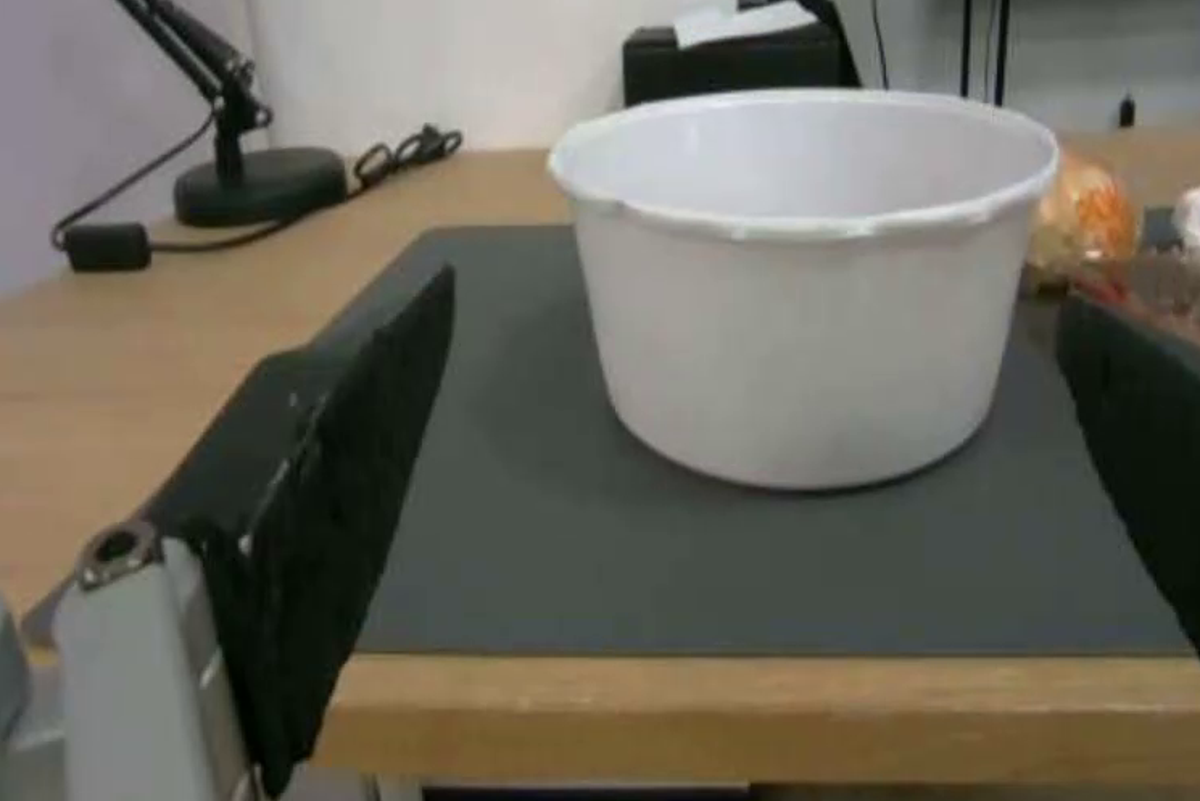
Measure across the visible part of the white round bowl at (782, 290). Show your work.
Actual span ≈ 17.1 cm
Edge pixels: (588, 290), (1015, 290)
Apparent span = 1015 - 588 = 427 px
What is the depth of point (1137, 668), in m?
0.244
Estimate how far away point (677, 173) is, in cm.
44.6
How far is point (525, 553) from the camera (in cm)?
30.1
